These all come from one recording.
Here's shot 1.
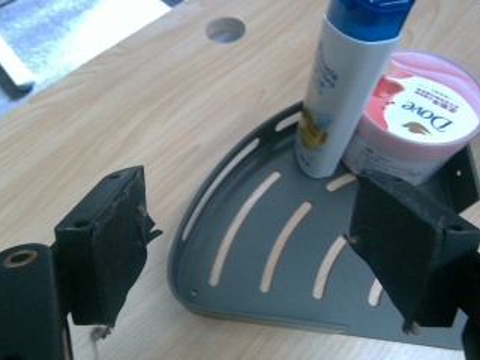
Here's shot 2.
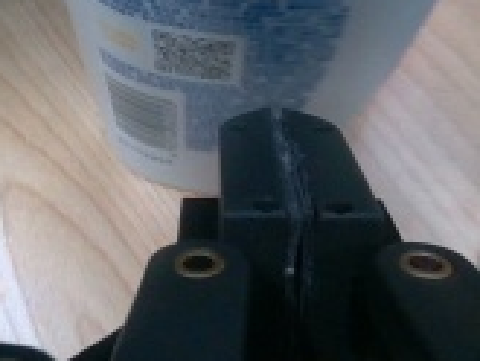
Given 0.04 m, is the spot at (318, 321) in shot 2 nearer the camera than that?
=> no
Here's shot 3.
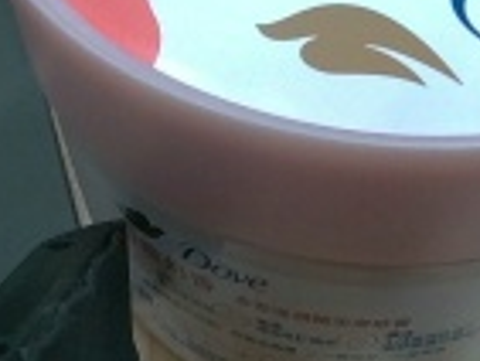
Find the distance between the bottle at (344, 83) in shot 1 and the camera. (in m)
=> around 0.199 m
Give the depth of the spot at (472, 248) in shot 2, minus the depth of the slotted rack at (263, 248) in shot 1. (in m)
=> -0.110 m
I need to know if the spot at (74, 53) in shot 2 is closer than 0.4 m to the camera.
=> yes
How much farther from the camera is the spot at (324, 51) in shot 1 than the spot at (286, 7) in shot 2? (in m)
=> 0.108 m
